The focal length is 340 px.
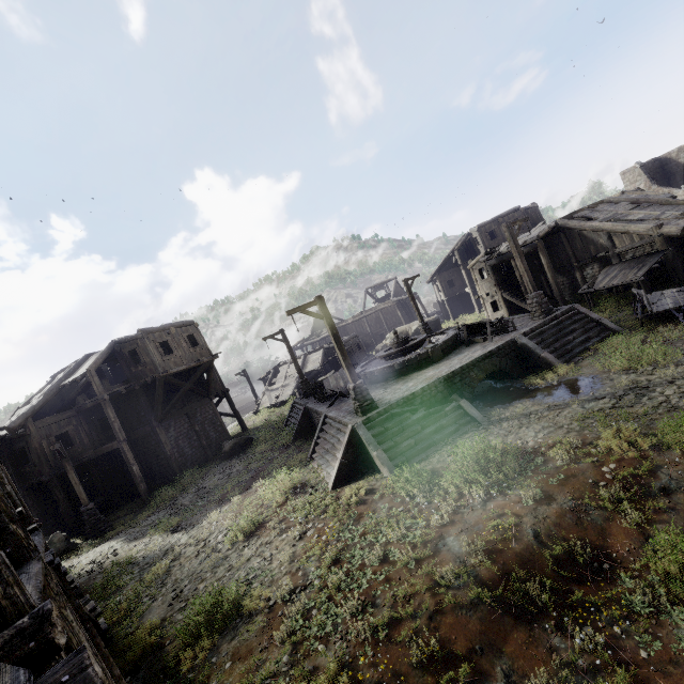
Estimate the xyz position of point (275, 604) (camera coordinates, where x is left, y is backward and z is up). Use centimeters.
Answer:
(144, -739, -567)

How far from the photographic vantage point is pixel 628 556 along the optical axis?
5848 millimetres

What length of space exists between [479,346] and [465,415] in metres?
4.82

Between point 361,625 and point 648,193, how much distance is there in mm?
31314

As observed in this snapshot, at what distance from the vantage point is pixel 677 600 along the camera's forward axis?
487cm

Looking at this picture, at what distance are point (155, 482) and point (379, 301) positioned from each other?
3979 cm

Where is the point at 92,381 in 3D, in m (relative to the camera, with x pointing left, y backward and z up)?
(14.22, -19.48, -2.22)

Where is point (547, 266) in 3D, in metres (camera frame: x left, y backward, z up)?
(-13.39, -22.27, 4.91)

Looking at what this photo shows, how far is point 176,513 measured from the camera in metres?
16.1

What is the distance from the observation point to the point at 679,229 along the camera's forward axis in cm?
1745

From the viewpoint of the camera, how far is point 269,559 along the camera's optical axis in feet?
29.6

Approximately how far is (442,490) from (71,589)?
787cm

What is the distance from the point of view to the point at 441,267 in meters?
42.1

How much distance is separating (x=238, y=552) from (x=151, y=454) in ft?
49.6

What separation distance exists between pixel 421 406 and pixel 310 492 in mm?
5038

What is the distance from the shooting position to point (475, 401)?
1387 cm

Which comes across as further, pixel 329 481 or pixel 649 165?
pixel 649 165

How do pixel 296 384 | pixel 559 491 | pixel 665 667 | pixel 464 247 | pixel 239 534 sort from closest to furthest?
pixel 665 667 < pixel 559 491 < pixel 239 534 < pixel 296 384 < pixel 464 247

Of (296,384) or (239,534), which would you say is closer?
(239,534)

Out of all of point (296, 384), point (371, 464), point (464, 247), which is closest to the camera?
point (371, 464)

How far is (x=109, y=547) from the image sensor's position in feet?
46.9

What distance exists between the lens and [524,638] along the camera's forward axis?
507cm

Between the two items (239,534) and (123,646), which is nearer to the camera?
(123,646)
